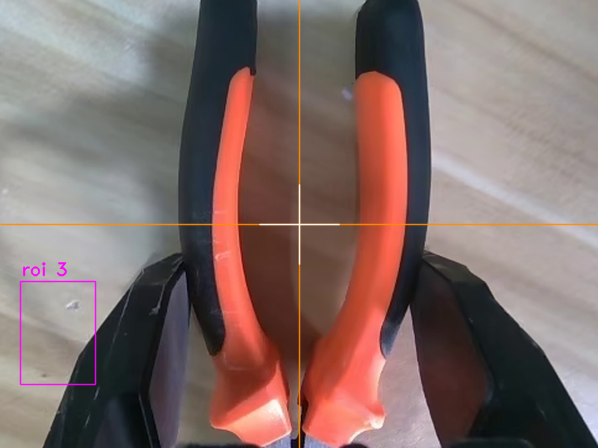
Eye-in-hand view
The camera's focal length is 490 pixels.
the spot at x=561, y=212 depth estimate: 13cm
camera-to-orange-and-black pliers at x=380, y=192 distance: 11cm
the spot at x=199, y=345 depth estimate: 13cm
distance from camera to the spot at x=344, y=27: 11cm
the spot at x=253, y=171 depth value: 12cm
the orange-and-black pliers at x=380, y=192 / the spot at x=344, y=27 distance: 4cm
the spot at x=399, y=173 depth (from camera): 11cm
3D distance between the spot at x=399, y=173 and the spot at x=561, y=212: 5cm
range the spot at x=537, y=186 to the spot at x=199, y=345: 9cm
